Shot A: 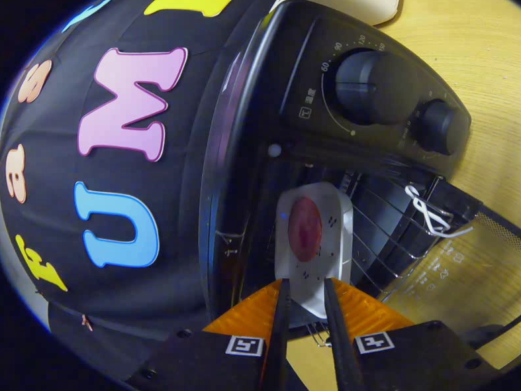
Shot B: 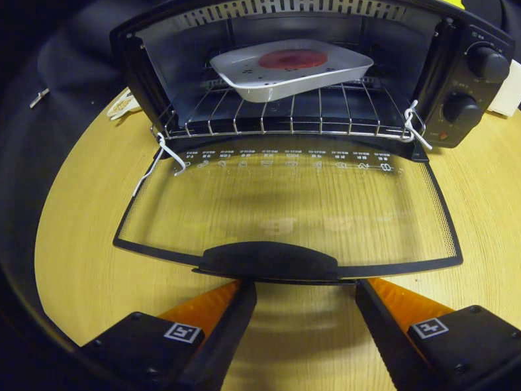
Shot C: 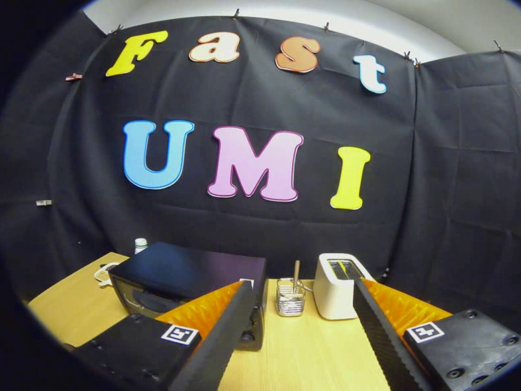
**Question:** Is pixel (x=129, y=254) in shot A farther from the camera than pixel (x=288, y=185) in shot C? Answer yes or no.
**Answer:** no

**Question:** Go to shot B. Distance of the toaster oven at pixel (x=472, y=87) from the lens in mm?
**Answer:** 85 millimetres

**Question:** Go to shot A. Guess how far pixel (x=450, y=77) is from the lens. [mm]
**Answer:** 130 millimetres

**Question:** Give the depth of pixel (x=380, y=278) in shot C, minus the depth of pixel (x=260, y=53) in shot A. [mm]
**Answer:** 859 millimetres

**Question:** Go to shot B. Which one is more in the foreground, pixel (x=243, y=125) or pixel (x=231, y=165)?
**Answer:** pixel (x=243, y=125)

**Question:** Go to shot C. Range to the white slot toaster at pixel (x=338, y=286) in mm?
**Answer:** 466 millimetres

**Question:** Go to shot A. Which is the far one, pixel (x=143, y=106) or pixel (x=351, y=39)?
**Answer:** pixel (x=143, y=106)

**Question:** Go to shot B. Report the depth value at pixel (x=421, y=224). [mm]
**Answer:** 153 millimetres

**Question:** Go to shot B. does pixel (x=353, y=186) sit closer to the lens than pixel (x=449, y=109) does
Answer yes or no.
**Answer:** no

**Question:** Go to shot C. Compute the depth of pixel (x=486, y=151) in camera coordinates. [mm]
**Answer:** 516 millimetres

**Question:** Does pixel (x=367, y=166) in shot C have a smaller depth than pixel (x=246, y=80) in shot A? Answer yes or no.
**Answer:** no

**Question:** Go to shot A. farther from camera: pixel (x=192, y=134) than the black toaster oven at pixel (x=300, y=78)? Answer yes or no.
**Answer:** yes

